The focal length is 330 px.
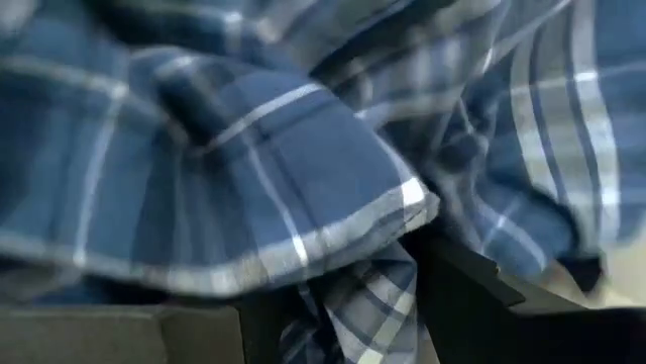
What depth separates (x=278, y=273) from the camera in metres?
0.069

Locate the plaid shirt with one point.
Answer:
[359,293]

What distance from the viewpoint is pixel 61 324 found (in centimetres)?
3.4

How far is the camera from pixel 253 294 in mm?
64

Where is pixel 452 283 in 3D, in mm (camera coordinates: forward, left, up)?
(74, -29, -22)

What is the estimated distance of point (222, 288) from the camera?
6.4 centimetres

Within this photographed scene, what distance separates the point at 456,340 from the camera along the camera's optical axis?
0.073 meters

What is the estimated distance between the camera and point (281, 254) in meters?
0.070

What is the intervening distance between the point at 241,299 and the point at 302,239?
0.018 metres

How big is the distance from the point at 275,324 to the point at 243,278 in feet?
0.061

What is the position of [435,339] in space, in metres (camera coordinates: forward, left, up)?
(0.083, -0.028, -0.040)

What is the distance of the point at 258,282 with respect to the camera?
0.067 m

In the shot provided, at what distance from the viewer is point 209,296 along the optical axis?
62 millimetres

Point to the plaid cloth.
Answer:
(302, 182)

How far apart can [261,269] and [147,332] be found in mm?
36
